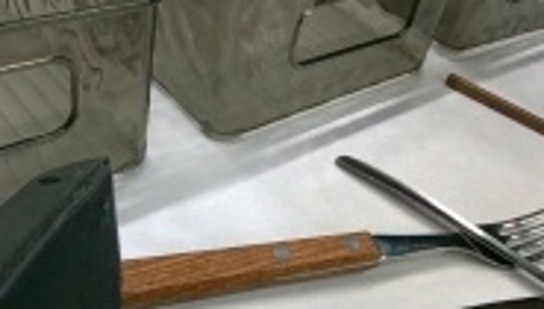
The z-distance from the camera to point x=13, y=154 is 0.22 m.
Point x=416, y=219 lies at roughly 0.27 m from the camera.
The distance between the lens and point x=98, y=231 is 0.08 m.
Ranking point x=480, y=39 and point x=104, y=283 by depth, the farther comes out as point x=480, y=39.
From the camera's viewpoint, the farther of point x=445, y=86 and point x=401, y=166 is point x=445, y=86.
